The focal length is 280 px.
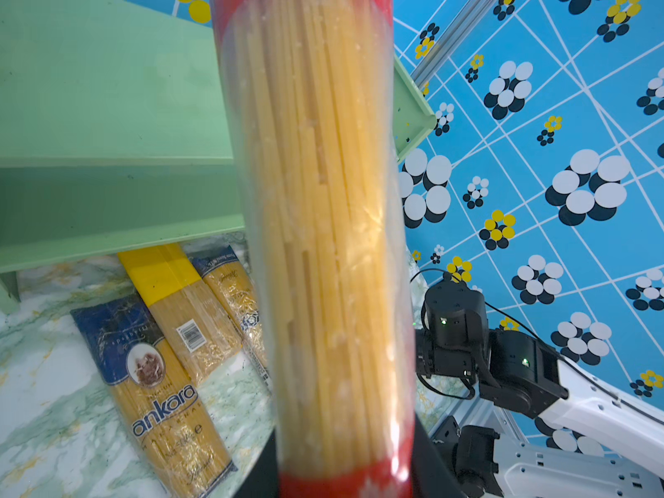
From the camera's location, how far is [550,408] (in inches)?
12.11

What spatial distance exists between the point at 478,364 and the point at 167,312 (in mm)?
424

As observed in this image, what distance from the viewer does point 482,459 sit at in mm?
459

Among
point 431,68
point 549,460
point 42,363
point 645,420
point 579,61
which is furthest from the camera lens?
point 431,68

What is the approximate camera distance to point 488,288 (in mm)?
740

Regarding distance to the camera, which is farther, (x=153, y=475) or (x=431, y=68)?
(x=431, y=68)

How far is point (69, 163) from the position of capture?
20.8 centimetres

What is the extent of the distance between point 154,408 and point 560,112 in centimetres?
86.4

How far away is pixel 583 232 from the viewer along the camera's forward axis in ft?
1.86

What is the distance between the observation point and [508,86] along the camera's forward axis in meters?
0.62

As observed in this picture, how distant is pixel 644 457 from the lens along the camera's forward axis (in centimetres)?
28.9

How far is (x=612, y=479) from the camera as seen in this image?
356mm

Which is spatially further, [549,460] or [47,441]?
[549,460]

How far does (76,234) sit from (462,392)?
0.80 m

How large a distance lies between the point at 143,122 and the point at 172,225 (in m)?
0.16

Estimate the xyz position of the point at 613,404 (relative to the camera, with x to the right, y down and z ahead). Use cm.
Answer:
(30.3, 15.7, 29.4)

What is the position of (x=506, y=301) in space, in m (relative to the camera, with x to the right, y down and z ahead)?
(0.458, 0.127, 0.712)

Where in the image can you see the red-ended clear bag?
[319, 216]
